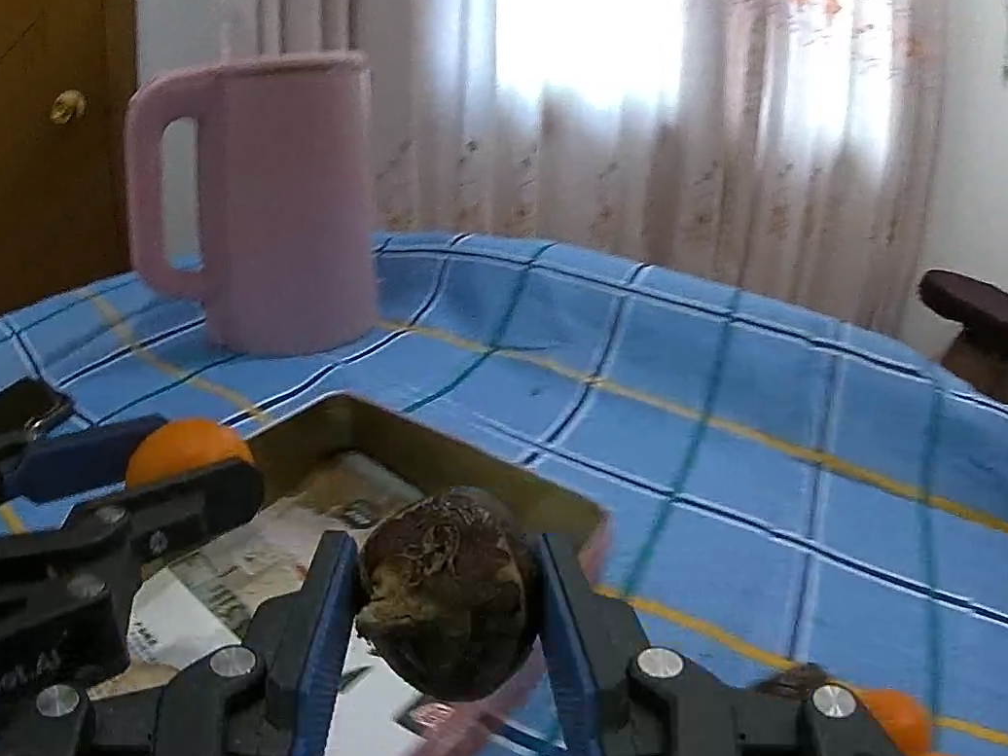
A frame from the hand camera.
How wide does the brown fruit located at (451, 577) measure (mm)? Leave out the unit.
34
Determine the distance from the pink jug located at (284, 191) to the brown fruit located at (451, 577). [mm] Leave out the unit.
339
